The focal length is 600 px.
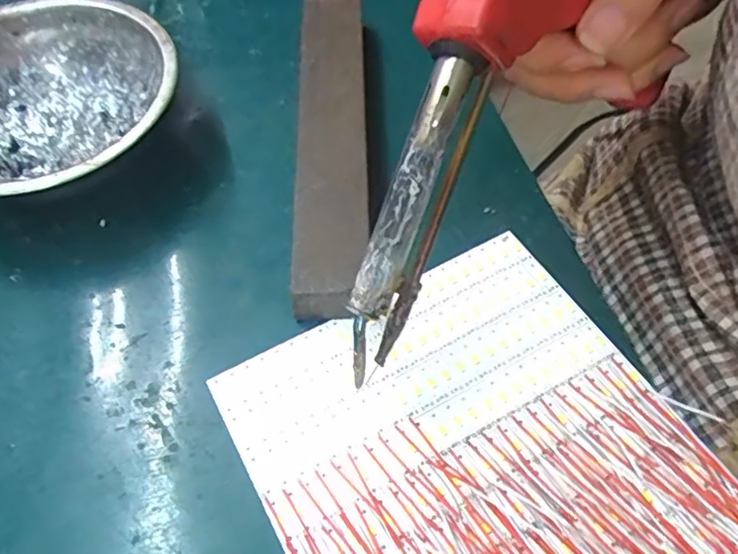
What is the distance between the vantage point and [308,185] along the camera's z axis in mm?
257

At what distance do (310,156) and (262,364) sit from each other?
0.10 meters

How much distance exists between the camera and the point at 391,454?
211 millimetres

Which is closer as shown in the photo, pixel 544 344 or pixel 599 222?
pixel 544 344

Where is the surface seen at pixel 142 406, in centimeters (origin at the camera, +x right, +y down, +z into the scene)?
(-8.7, 5.0, 22.2)

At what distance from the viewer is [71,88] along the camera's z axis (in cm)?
31.4

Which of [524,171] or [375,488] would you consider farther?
[524,171]

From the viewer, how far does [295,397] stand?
22.3cm

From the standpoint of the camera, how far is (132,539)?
0.20 m

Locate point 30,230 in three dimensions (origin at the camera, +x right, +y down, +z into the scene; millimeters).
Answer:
(-155, -21, 267)

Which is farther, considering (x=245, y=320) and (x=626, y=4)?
(x=245, y=320)

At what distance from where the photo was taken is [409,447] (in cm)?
21.2

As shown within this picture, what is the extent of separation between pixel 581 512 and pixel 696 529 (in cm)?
3.5

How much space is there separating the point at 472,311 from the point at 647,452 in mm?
79

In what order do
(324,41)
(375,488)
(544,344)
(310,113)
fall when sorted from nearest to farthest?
1. (375,488)
2. (544,344)
3. (310,113)
4. (324,41)

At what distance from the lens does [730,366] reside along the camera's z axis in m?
0.24

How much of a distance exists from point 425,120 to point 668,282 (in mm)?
153

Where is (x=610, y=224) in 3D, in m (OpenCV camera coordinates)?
(0.123, -0.026, 0.315)

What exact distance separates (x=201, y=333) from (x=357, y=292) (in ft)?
0.26

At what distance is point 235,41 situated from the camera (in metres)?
0.34

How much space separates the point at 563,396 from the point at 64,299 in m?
0.20

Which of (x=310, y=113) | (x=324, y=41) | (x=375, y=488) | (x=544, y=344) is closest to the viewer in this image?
(x=375, y=488)

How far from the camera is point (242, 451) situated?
21.1 centimetres
